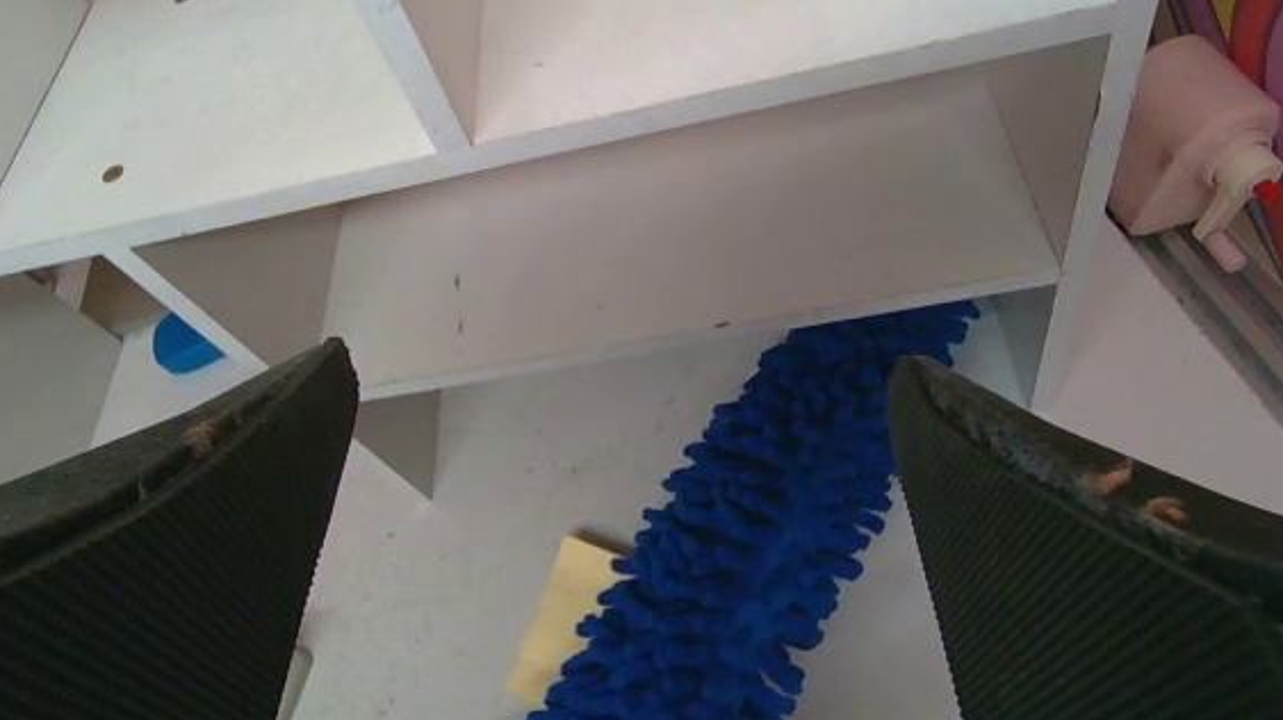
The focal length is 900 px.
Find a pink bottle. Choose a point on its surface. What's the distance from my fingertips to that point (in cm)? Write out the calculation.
Where the fingertips would meet: pixel (621, 370), depth ~ 14.9 cm
Pink bottle: pixel (1197, 153), depth ~ 42.2 cm
Ahead = object depth - fingertip depth = 42.2 - 14.9 = 27.3 cm
Right of the fingertips ~ 26.9 cm
Down from the fingertips ~ -7.0 cm
Straight-line distance = sqrt(ahead**2 + right**2 + down**2) = sqrt(27.3**2 + 26.9**2 + (-7.0)**2) = 39.0 cm
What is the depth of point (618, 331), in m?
0.37
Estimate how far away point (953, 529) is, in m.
0.12
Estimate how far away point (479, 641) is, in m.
0.44
